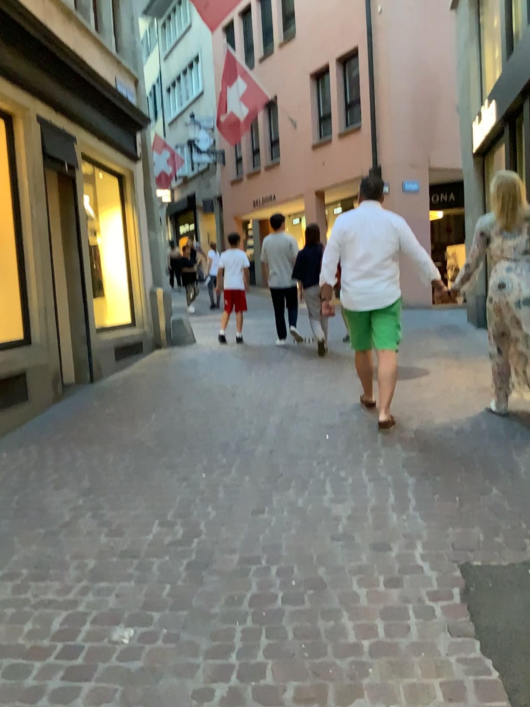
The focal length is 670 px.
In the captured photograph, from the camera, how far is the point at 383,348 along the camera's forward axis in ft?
16.0

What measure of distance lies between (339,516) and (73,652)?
1468mm

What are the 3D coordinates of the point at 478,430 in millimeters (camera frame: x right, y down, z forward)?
(1429, 517, 4513)

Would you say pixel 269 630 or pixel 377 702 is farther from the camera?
pixel 269 630

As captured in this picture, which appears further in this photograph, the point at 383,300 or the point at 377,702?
the point at 383,300

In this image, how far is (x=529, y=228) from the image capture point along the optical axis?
4393mm

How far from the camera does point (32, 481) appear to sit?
13.5 feet

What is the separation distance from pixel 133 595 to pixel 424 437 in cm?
246

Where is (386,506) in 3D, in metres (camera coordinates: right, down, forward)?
(0.61, 0.77, 3.40)

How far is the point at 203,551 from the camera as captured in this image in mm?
3042

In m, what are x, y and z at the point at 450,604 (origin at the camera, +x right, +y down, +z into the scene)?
(0.67, 0.91, 2.44)

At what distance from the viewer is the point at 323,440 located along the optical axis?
4655 millimetres

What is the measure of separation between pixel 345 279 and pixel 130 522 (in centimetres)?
230

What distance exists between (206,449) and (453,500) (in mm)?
1819

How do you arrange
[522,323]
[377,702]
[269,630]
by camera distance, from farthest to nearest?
[522,323] > [269,630] > [377,702]

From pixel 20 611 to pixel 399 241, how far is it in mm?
3342

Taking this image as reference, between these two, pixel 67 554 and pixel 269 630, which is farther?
pixel 67 554

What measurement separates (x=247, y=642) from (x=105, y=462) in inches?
93.6

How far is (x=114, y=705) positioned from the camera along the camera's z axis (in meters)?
2.02

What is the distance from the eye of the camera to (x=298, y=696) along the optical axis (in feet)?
6.52

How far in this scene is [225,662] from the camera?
219 cm

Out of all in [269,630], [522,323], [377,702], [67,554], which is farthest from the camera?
[522,323]

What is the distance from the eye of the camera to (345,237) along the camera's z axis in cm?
472
